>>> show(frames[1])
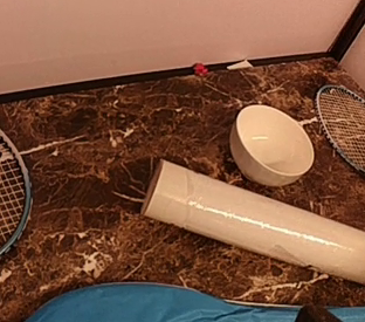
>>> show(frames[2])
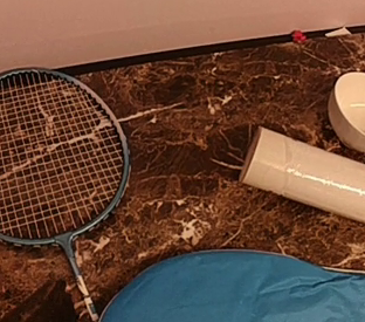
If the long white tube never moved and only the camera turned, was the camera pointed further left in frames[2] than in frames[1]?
Yes.
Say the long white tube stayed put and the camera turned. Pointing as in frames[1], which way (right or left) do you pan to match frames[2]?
Left.
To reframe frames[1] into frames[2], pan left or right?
Left.
